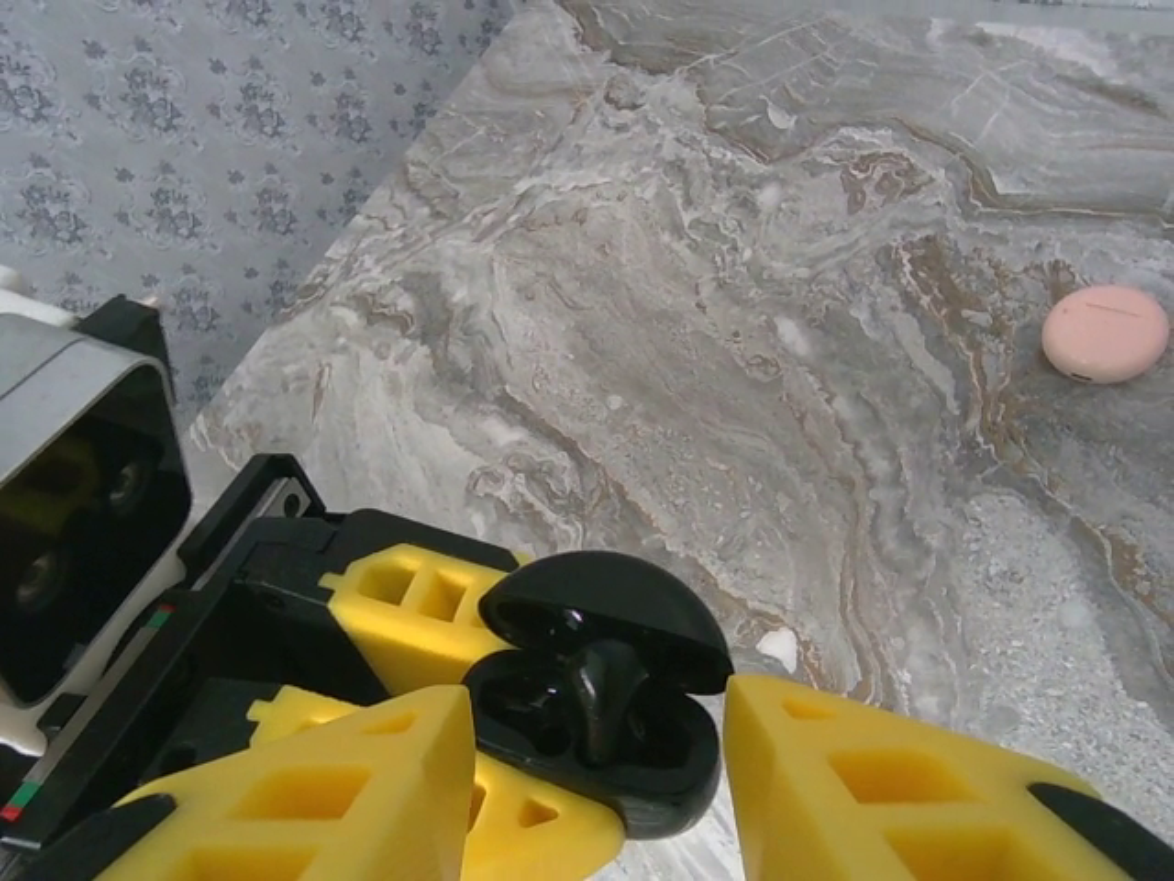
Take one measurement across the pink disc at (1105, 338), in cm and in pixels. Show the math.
Physical span ≈ 4.9 cm
Edge pixels: (1105, 285), (1105, 384)
Span in the image = 384 − 285 = 99 px
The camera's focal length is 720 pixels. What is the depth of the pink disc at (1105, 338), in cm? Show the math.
Distance from the camera = focal length × physical span / span in the image = 720 × 4.9 / 99 = 35.6 cm
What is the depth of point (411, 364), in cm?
54.5
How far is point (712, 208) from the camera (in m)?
0.487
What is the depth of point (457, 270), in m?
0.570
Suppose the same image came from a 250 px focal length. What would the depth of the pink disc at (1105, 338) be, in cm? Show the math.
Distance from the camera = focal length × physical span / span in the image = 250 × 4.9 / 99 = 12.4 cm
